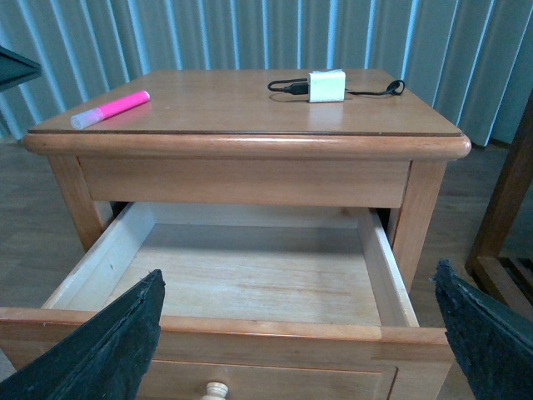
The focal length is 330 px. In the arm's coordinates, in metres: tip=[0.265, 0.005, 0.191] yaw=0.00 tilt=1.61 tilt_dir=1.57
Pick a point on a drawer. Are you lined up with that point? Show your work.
Drawer: pixel (286, 297)
Spot straight below the gripper: below the image
Gap right in the image ≈ 0.008 m
Gap up in the image ≈ 0.238 m
Image right, in the arm's axes = (cos(yaw), sin(yaw)) = (cos(0.00), sin(0.00)) = (1.000, 0.000)
Image up, in the arm's axes = (-sin(yaw), cos(yaw)) = (0.000, 1.000)
Move = gap right * image right + gap up * image up = 0.008 * (1.000, 0.000) + 0.238 * (0.000, 1.000) = (0.008, 0.238) m
New position = tip + move = (0.265, 0.005) + (0.008, 0.238) = (0.273, 0.243) m
Length of the move = sqrt(0.008^2 + 0.238^2) = 0.238 m
Lined up (within 0.02 m)? 0.238 >= 0.02, so no
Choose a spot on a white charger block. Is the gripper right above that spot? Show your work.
White charger block: pixel (326, 85)
Spot straight below the gripper: below the image
Gap right in the image ≈ 0.070 m
Gap up in the image ≈ 0.390 m
Image right, in the arm's axes = (cos(yaw), sin(yaw)) = (cos(0.00), sin(0.00)) = (1.000, 0.000)
Image up, in the arm's axes = (-sin(yaw), cos(yaw)) = (0.000, 1.000)
Move = gap right * image right + gap up * image up = 0.070 * (1.000, 0.000) + 0.390 * (0.000, 1.000) = (0.070, 0.390) m
New position = tip + move = (0.265, 0.005) + (0.070, 0.390) = (0.335, 0.395) m
Length of the move = sqrt(0.070^2 + 0.390^2) = 0.396 m
Lined up (within 0.02 m)? 0.396 >= 0.02, so no
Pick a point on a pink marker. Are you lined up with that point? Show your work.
Pink marker: pixel (80, 121)
Spot straight below the gripper: below the image
Gap right in the image ≈ -0.222 m
Gap up in the image ≈ 0.295 m
Image right, in the arm's axes = (cos(yaw), sin(yaw)) = (cos(0.00), sin(0.00)) = (1.000, 0.000)
Image up, in the arm's axes = (-sin(yaw), cos(yaw)) = (0.000, 1.000)
Move = gap right * image right + gap up * image up = -0.222 * (1.000, 0.000) + 0.295 * (0.000, 1.000) = (-0.222, 0.295) m
New position = tip + move = (0.265, 0.005) + (-0.222, 0.295) = (0.043, 0.300) m
Length of the move = sqrt((-0.222)^2 + 0.295^2) = 0.369 m
Lined up (within 0.02 m)? 0.369 >= 0.02, so no
